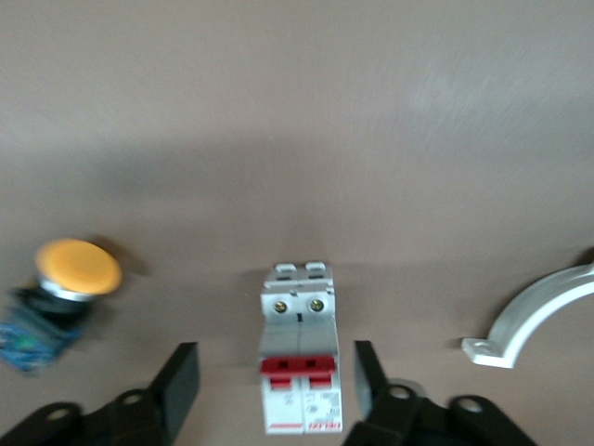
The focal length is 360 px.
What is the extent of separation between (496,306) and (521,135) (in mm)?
102

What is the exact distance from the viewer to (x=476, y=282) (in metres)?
0.216

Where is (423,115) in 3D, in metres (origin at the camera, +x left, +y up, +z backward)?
(-0.068, 0.059, -0.195)

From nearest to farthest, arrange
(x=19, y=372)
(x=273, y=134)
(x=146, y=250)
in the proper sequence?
(x=273, y=134), (x=146, y=250), (x=19, y=372)

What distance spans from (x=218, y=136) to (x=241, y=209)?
1.72 inches

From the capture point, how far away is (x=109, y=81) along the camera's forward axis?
0.650 ft

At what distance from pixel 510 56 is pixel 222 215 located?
179 mm

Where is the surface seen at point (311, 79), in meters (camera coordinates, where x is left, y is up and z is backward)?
(-0.007, 0.078, -0.193)

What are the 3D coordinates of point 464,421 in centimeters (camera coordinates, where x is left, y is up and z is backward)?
(-4.4, -5.3, -9.6)

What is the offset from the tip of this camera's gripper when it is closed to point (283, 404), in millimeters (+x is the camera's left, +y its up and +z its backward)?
(-4, -24, -2)

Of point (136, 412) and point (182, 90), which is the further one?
point (182, 90)

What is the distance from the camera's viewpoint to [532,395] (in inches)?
9.18

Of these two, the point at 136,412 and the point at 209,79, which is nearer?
the point at 136,412

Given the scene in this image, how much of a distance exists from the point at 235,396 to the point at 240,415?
16 millimetres

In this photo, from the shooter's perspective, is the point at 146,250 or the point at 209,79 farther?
the point at 146,250

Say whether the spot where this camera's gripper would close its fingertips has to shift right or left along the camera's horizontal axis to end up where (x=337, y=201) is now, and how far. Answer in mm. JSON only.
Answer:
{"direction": "right", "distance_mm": 33}

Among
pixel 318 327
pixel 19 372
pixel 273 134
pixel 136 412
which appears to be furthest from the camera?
pixel 19 372

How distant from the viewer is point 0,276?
23.0 centimetres

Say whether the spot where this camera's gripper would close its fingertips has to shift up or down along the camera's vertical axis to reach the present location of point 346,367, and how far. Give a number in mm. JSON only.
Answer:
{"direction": "down", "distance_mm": 34}

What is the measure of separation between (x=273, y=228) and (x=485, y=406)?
5.57 inches

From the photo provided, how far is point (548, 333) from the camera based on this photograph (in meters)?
0.222

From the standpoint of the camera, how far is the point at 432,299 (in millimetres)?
220

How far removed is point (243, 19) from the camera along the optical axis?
187mm

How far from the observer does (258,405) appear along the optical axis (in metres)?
0.244

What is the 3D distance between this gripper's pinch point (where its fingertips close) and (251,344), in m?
0.074

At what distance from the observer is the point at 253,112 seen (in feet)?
0.652

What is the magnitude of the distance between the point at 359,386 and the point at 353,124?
0.132 m
